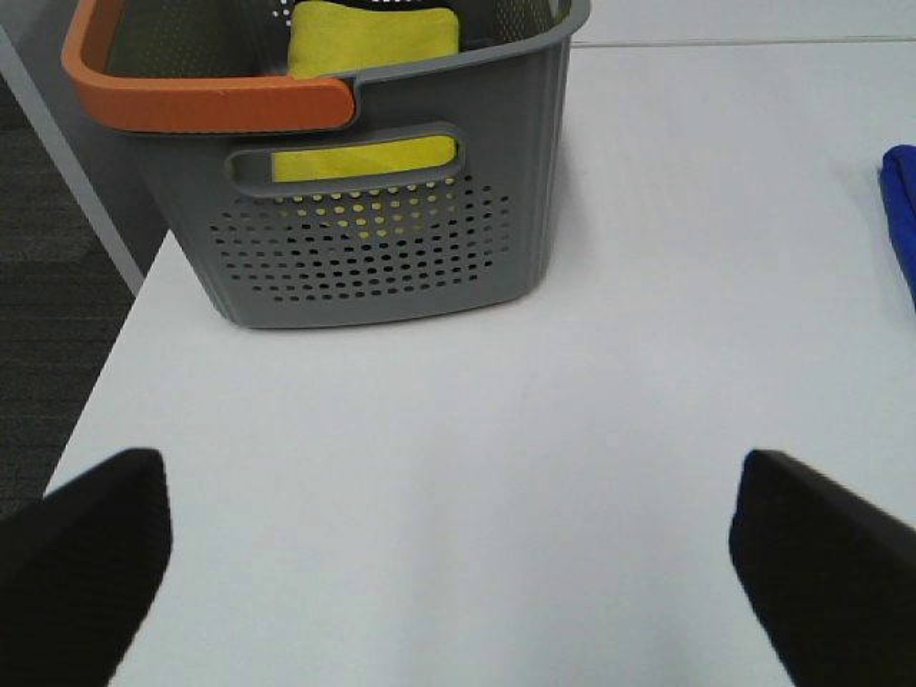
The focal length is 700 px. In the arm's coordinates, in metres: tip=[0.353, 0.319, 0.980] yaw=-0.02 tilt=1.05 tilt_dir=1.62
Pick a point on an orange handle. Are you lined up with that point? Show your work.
Orange handle: at (201, 100)
Where the gripper would land, going straight down: below the picture
Offset right in the picture ≈ -0.110 m
Offset up in the picture ≈ 0.204 m
Picture right, in the arm's axes = (cos(yaw), sin(yaw)) = (cos(-0.02), sin(-0.02)) = (1.000, -0.020)
Picture up, in the arm's axes = (-sin(yaw), cos(yaw)) = (0.020, 1.000)
Move = offset right × picture right + offset up × picture up = -0.110 × (1.000, -0.020) + 0.204 × (0.020, 1.000) = (-0.106, 0.206) m
Goal = tip + move = (0.353, 0.319) + (-0.106, 0.206) = (0.247, 0.525) m
Length of the move = √((-0.106)² + 0.206²) = 0.232 m
Lined up (within 0.02 m)? 0.232 ≥ 0.02, so no
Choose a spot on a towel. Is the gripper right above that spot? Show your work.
Towel: at (902, 215)
Where the gripper would land, going straight down: below the picture
Offset right in the picture ≈ 0.254 m
Offset up in the picture ≈ 0.265 m
Picture right, in the arm's axes = (cos(yaw), sin(yaw)) = (cos(-0.02), sin(-0.02)) = (1.000, -0.020)
Picture up, in the arm's axes = (-sin(yaw), cos(yaw)) = (0.020, 1.000)
Move = offset right × picture right + offset up × picture up = 0.254 × (1.000, -0.020) + 0.265 × (0.020, 1.000) = (0.259, 0.260) m
Goal = tip + move = (0.353, 0.319) + (0.259, 0.260) = (0.612, 0.579) m
Length of the move = √(0.259² + 0.260²) = 0.367 m
Lined up (within 0.02 m)? 0.367 ≥ 0.02, so no
